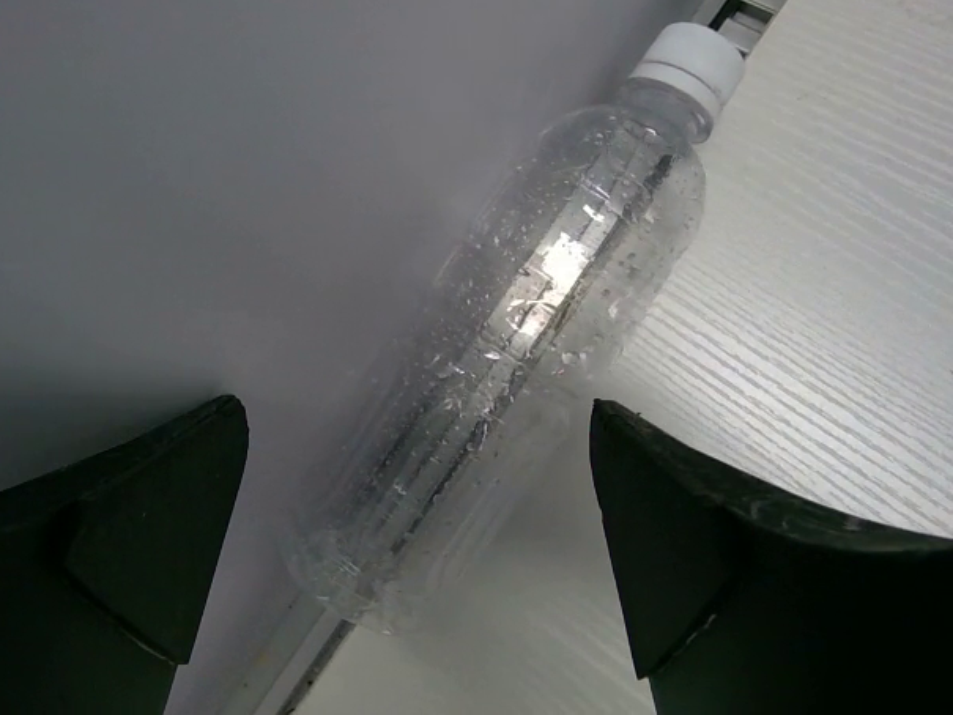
Which side should the white cap at [689, 57] be moved toward, right or left in this photo, to come in line with the gripper?
Answer:
left
Is the bottle situated farther than 15 centimetres from the tips of the gripper's fingers, straight-line?
Answer:
no
On the screen, to get to the white cap at [689, 57], which vertical direction does the bottle need to take?
Answer:
up
do the fingertips overshoot the white cap at [689, 57] when the gripper goes 6 centimetres forward?
Answer:
no
